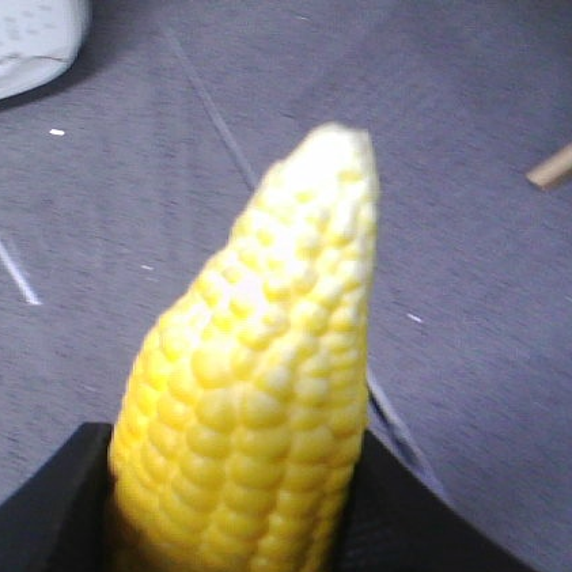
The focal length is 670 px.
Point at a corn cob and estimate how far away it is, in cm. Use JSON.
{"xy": [233, 455], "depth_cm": 9.1}
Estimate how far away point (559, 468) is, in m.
0.414
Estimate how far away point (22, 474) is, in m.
0.430
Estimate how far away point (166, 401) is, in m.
0.094
